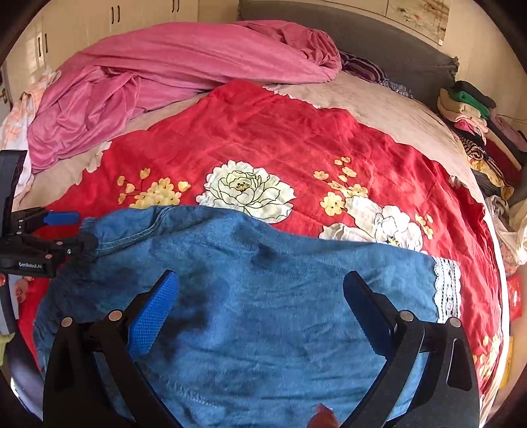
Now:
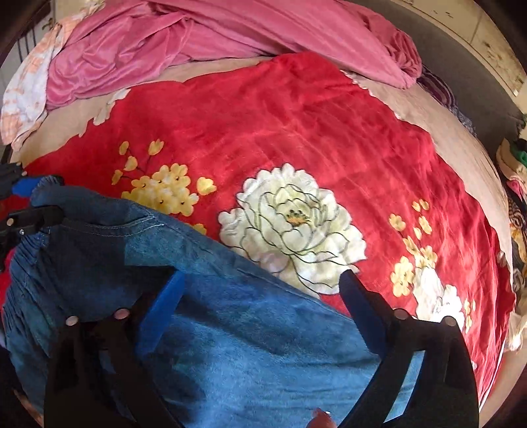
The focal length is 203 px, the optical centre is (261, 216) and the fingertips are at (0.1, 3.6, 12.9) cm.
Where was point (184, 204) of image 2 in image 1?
[173, 199]
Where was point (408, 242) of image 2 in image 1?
[333, 184]
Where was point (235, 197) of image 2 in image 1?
[203, 186]
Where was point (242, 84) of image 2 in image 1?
[191, 120]
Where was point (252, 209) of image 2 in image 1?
[215, 189]
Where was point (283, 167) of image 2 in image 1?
[228, 162]
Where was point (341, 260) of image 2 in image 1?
[278, 202]
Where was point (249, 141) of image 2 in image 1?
[204, 154]
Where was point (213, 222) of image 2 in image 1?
[193, 202]
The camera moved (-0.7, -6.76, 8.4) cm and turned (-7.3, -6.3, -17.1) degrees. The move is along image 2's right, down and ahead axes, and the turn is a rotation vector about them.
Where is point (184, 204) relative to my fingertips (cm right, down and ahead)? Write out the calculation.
Match in image 1: (173, 199)
Lens distortion: too large to triangulate
Estimated depth ≈ 14.8 cm
Right of the camera ≈ -5.9 cm
Down from the camera ≈ -0.9 cm
Offset = (right, down, depth) - fingertips = (-5.9, -0.9, 14.8) - (0.1, 3.6, 12.9) = (-6.0, -4.5, 1.9) cm
If I closed now, would that point be between the fingertips? no
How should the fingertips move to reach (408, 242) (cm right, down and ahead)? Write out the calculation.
Match in image 1: (333, 184)
Lens distortion: too large to triangulate
Estimated depth ≈ 16.3 cm
Right of the camera ≈ 14.8 cm
Down from the camera ≈ 2.6 cm
Offset = (right, down, depth) - fingertips = (14.8, 2.6, 16.3) - (0.1, 3.6, 12.9) = (14.7, -1.0, 3.4) cm
If I closed now, would that point be between the fingertips? no
